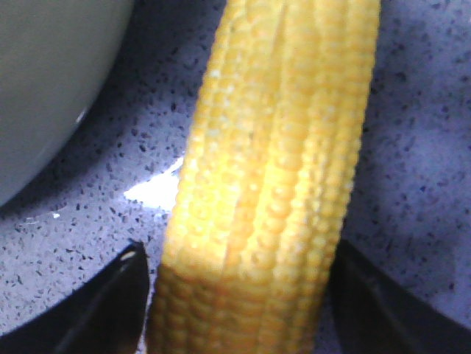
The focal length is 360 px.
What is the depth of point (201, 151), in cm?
9.3
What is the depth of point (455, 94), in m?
0.123
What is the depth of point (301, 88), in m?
0.089
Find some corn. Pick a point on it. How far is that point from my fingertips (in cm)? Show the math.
Where the fingertips would meet: pixel (240, 267), depth ≈ 11.7 cm
Corn: pixel (272, 156), depth ≈ 8.8 cm
Ahead = object depth − fingertip depth = 8.8 − 11.7 = -2.9 cm
Right of the fingertips ≈ 0.8 cm
Down from the fingertips ≈ -3.5 cm
Distance = √(ahead² + right² + down²) = √((-2.9)² + 0.8² + (-3.5)²) = 4.6 cm
